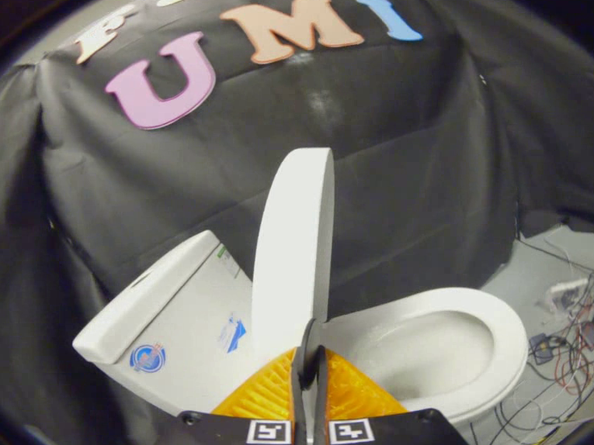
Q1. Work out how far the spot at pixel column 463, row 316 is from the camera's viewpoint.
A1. Around 357mm.

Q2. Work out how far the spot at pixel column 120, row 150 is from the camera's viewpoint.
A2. Around 559mm.

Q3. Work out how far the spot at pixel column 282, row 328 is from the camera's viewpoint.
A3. Around 122mm.

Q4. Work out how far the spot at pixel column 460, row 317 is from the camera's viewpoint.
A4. Around 361mm.

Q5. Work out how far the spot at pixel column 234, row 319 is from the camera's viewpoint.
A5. Around 388mm.

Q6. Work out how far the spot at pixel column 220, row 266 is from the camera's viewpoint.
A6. Around 441mm.

